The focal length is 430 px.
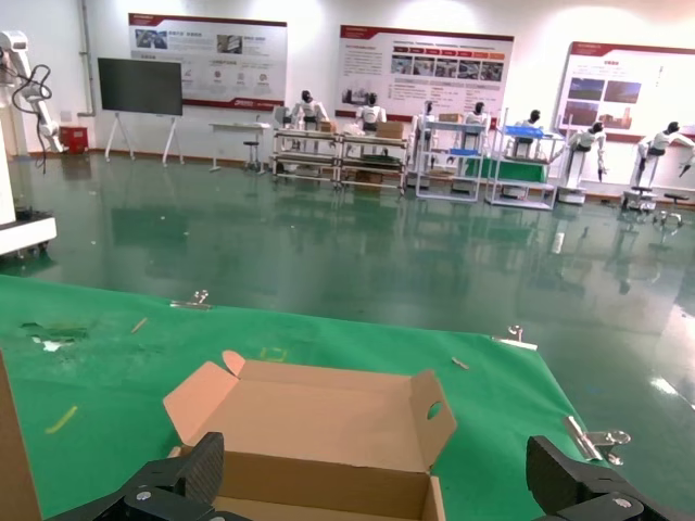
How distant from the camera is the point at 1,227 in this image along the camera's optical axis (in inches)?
94.07

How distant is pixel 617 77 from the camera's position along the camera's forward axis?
516.0 cm

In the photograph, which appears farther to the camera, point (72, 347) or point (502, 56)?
point (502, 56)

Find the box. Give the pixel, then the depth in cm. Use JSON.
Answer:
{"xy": [327, 418], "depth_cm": 47.7}

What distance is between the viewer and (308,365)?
0.624 m

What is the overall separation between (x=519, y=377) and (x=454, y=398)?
132 millimetres

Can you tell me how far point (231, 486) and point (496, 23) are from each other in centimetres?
615.9

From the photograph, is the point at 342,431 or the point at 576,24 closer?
the point at 342,431

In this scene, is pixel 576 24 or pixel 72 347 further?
pixel 576 24

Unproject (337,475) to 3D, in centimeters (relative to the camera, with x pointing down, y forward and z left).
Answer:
(19.7, 39.2, 1.2)

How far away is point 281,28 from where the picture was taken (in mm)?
5592

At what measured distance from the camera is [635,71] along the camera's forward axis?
16.794 feet

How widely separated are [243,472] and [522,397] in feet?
1.272

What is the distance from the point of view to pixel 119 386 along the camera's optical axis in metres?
0.538

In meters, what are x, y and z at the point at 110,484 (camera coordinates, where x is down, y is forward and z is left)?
(0.210, 0.398, 0.227)

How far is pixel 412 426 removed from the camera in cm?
47.8

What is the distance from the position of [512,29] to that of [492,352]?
5786 mm

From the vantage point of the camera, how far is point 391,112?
5754mm
